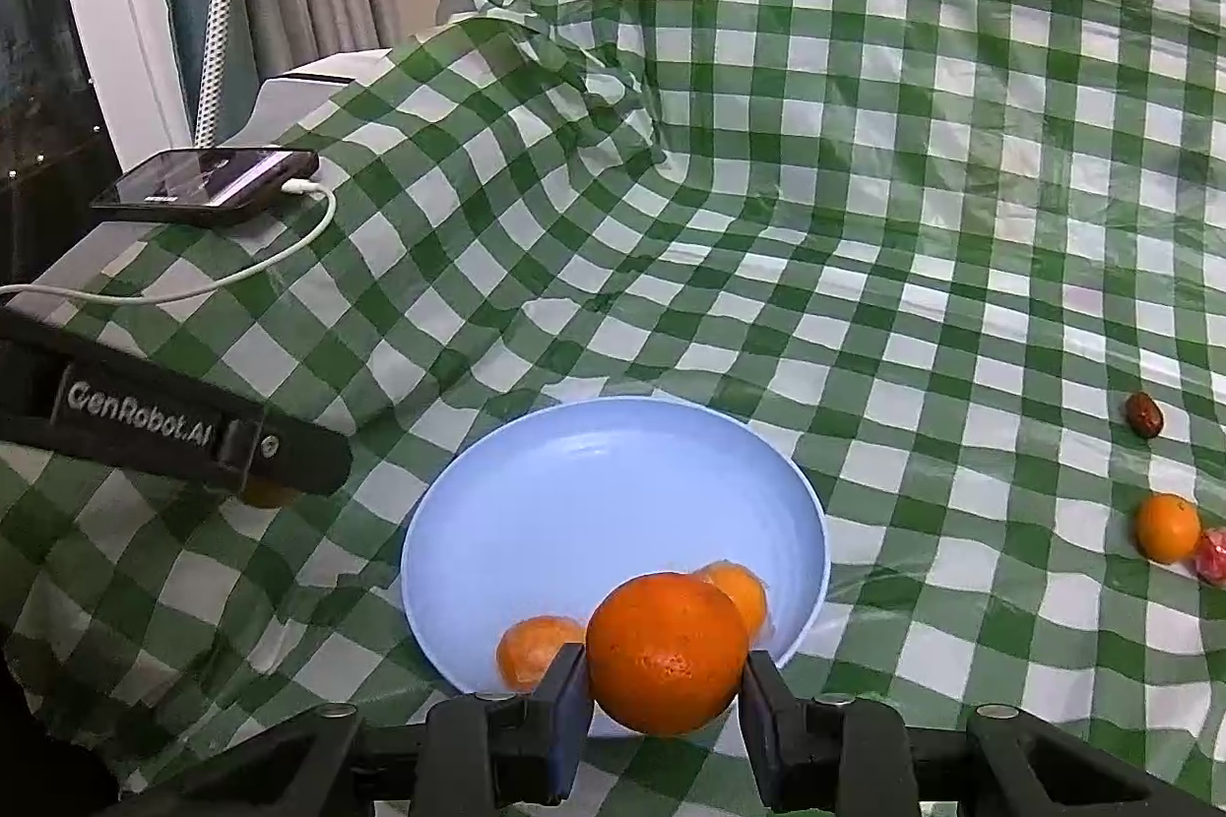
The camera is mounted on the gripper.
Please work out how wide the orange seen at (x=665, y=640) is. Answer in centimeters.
Something like 3.1 cm.
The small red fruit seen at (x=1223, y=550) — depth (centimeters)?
The small red fruit seen at (x=1223, y=550) sits about 31.3 cm away.
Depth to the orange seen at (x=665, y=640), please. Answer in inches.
Close to 5.4 in.
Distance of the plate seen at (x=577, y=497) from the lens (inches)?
Close to 15.2 in.
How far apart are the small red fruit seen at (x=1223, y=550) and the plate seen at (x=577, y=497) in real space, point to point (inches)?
Roughly 14.0 in in a straight line.
